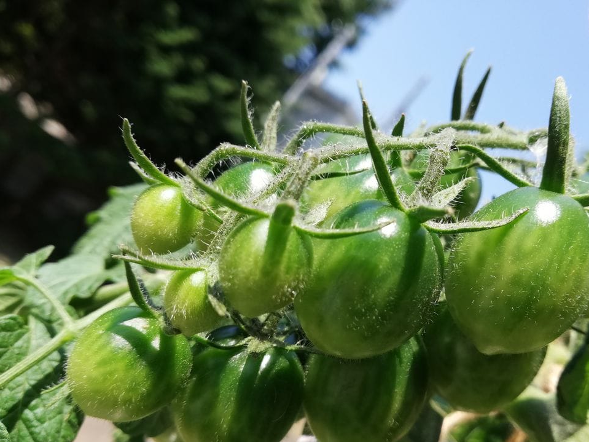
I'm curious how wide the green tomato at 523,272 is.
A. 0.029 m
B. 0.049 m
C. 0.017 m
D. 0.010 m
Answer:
A
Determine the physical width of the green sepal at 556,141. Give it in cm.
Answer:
0.3 cm
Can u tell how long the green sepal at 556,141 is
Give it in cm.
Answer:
1.8 cm
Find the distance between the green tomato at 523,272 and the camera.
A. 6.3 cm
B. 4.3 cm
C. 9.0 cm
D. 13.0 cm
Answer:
D
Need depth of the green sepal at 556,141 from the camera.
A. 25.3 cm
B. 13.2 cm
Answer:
B
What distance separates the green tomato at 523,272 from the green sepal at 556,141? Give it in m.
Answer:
0.022 m
